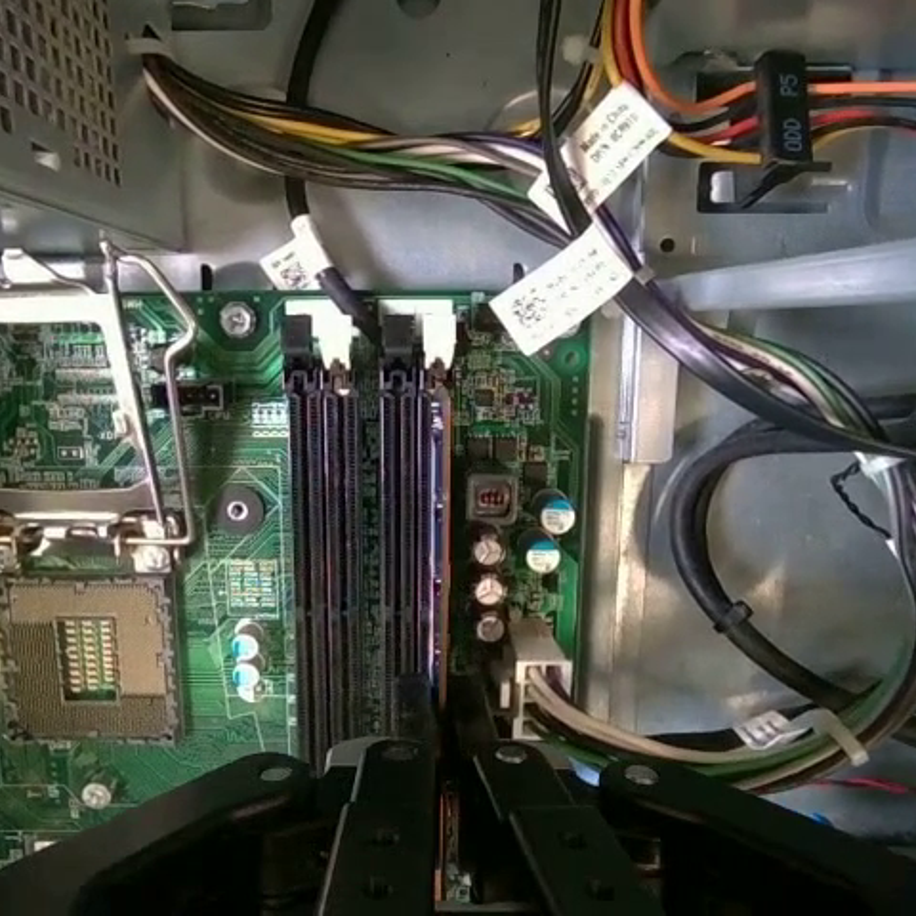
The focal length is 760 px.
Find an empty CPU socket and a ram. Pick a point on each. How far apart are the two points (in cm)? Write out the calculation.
Empty CPU socket: at (83, 659), depth ≈ 18.1 cm
Ram: at (443, 575), depth ≈ 16.2 cm
Difference across the image ≈ 8.9 cm
Depth difference = 18.1 - 16.2 = 1.9 cm
Straight-line distance = sqrt(difference across the image^2 + depth difference^2) = sqrt(8.9^2 + 1.9^2) = 9.1 cm
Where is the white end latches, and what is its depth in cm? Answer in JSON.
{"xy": [319, 334], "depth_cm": 15.0}
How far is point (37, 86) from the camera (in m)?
0.10
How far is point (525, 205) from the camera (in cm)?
15.3
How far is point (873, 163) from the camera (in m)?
0.16
